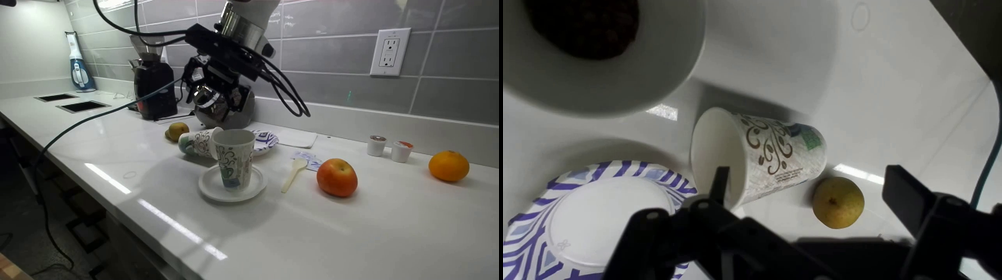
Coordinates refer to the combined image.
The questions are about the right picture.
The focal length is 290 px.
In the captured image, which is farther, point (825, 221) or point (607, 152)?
point (825, 221)

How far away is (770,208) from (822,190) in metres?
0.072

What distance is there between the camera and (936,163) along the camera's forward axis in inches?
21.28

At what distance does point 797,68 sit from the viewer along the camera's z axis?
0.990 feet

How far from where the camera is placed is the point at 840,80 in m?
0.339

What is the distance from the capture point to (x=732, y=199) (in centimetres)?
21.9

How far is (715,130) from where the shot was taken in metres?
0.241

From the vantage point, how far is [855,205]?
0.349m

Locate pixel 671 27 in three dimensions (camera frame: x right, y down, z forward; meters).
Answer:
(-0.062, -0.086, 0.215)

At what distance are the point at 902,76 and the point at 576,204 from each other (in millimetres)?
412

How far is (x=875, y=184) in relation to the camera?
1.513ft

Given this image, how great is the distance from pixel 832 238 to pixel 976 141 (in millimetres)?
402

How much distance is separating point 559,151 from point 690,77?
118 mm

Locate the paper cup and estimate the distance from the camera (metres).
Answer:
(780, 155), 0.235 metres

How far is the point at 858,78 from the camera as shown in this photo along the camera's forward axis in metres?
0.352

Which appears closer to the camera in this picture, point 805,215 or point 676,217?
point 676,217

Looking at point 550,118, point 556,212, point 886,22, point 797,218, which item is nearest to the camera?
point 550,118

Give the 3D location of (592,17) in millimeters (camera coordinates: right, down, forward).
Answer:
(-104, -80, 184)
